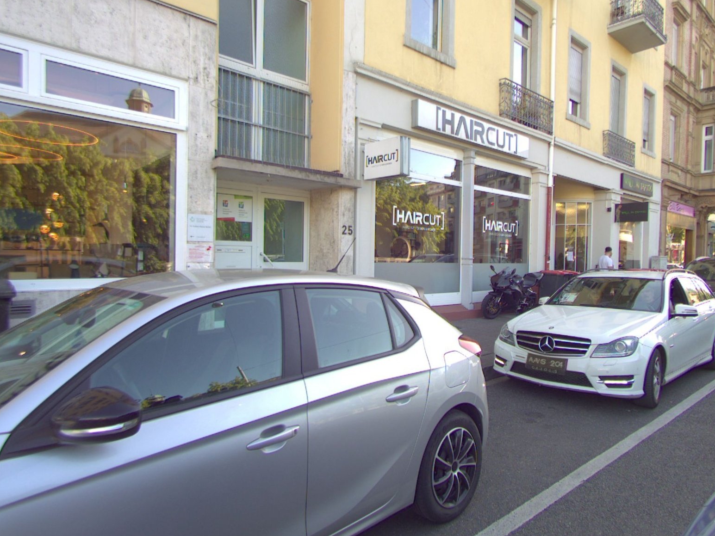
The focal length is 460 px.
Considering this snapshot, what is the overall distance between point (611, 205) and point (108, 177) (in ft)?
47.7

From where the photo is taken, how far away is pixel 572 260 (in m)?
17.2

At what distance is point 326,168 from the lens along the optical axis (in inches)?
311

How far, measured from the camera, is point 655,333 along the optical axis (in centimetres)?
488

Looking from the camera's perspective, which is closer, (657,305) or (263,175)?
(657,305)

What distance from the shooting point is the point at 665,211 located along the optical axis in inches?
710

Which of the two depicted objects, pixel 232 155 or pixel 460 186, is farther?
pixel 460 186

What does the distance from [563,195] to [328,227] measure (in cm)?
1062

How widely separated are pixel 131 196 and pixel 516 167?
8.76 metres

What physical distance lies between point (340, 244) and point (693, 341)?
5054 mm

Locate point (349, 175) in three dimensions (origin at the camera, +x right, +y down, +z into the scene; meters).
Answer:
(-0.14, -1.50, 7.75)

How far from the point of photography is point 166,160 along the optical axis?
683 centimetres

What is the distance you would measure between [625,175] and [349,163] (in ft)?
39.7

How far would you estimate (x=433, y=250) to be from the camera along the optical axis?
1626cm

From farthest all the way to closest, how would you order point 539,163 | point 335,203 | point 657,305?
point 539,163 → point 335,203 → point 657,305

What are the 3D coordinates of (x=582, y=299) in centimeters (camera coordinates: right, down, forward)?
(338, 45, 687)

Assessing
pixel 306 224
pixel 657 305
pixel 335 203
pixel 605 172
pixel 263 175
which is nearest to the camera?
pixel 657 305

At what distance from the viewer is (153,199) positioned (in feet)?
24.2

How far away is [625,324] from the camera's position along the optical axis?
4.96 metres

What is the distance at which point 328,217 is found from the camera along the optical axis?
7954 mm

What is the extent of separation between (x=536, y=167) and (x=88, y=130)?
10.1 metres

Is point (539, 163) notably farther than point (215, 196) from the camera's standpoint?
Yes

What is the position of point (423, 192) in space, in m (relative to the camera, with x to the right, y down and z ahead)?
(2.32, -2.56, 16.09)
